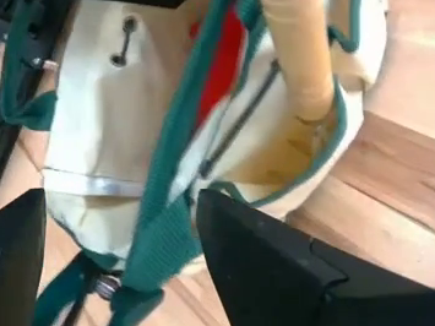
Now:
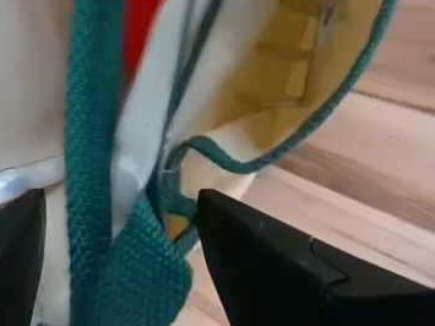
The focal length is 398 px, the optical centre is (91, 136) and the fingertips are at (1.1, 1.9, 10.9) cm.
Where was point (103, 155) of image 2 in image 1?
[169, 174]
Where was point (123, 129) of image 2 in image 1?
[182, 163]
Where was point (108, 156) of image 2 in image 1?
[171, 175]
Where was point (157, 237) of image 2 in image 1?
[188, 217]
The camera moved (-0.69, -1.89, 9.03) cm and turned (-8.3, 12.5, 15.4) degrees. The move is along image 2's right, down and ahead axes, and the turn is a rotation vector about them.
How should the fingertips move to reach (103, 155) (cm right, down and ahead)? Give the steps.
Same point in image 1: (169, 174)
Lens distortion: small
Corrected for the turn = (169, 174) rotated by (8.3, -12.5, -15.4) degrees = (81, 106)
Parallax in y = 106 - 155 = -49 px
Pixels from centre = 106 - 136 = -30 px
Depth = (focal length · move down - pixels from centre · move ahead) / parallax = (398 · (-1.89) - (-30) · 9.03) / (-49) = (-752.22 - (-270.9)) / (-49) = -481.32 / (-49) = 9.8 cm
Right of the camera = (x - centre x) · depth / focal length = (103 - 91) · 9.8 / 398 = 0.3 cm
Down from the camera = (y - centre y) · depth / focal length = (155 - 136) · 9.8 / 398 = 0.5 cm
From the fingertips = (right, down, depth) - fingertips = (0.3, 0.5, 9.8) - (1.1, 1.9, 10.9) = (-0.8, -1.4, -1.1) cm
Between the fingers? maybe
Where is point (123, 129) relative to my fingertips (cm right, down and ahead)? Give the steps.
Same point in image 1: (182, 163)
Lens distortion: small
Corrected for the turn = (182, 163) rotated by (8.3, -12.5, -15.4) degrees = (91, 93)
Parallax in y = 93 - 129 = -36 px
Pixels from centre = 93 - 136 = -43 px
Depth = (focal length · move down - pixels from centre · move ahead) / parallax = (398 · (-1.89) - (-43) · 9.03) / (-36) = (-752.22 - (-388.29)) / (-36) = -363.93 / (-36) = 10.1 cm
Right of the camera = (x - centre x) · depth / focal length = (123 - 91) · 10.1 / 398 = 0.8 cm
Down from the camera = (y - centre y) · depth / focal length = (129 - 136) · 10.1 / 398 = -0.2 cm
From the fingertips = (right, down, depth) - fingertips = (0.8, -0.2, 10.1) - (1.1, 1.9, 10.9) = (-0.3, -2.1, -0.8) cm
Between the fingers? no
